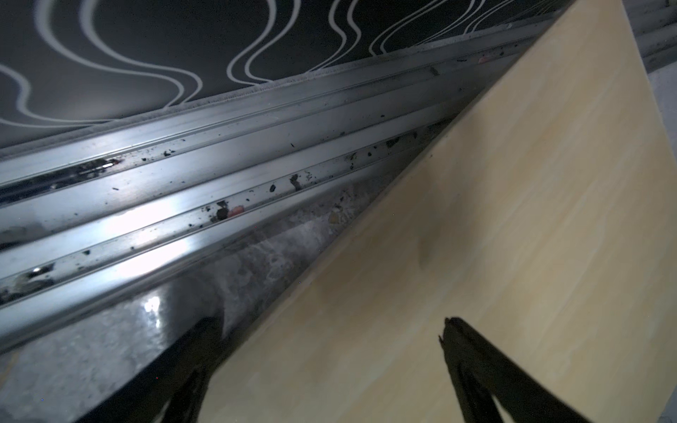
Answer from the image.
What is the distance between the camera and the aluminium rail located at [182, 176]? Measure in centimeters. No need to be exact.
12 cm
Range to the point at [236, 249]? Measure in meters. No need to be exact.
0.11 m
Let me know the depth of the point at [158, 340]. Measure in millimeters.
97 mm
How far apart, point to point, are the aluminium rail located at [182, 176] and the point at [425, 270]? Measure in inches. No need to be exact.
5 in
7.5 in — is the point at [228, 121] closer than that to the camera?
Yes
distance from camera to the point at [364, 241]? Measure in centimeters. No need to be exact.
12 cm
